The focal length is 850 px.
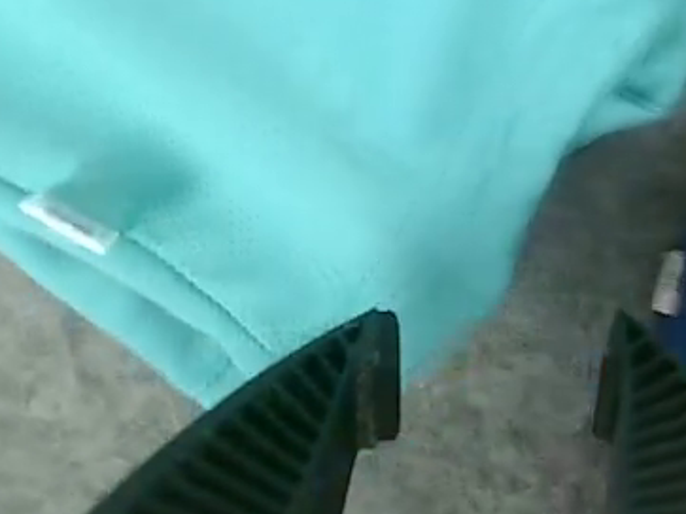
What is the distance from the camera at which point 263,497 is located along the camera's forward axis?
0.10 m

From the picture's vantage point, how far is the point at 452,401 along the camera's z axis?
19.5 cm

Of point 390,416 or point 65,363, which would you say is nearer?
point 390,416

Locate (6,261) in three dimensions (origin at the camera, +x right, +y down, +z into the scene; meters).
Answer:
(-0.067, 0.001, 0.183)

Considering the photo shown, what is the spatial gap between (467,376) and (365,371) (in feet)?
0.26

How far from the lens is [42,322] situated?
0.19m

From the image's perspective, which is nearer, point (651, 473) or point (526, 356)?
point (651, 473)

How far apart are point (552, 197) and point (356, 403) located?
83mm

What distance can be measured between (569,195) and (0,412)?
0.13m

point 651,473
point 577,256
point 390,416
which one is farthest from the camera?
point 577,256

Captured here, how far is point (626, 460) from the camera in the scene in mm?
97

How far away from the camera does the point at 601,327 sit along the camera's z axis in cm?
19.1

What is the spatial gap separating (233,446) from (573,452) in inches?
4.75

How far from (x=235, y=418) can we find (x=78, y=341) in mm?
93

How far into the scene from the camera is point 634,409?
10.6 cm

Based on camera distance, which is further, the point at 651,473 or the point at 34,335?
the point at 34,335

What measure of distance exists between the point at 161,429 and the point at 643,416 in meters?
0.12

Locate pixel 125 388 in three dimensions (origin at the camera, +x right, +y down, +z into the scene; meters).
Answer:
(-0.045, 0.028, 0.192)

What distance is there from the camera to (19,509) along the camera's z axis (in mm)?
199

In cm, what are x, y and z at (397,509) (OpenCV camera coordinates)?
(1.3, 5.8, 20.3)

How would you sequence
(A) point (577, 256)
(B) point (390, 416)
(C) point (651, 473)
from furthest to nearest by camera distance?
(A) point (577, 256) > (B) point (390, 416) > (C) point (651, 473)

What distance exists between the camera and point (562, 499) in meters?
0.20

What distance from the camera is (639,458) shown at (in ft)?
0.32
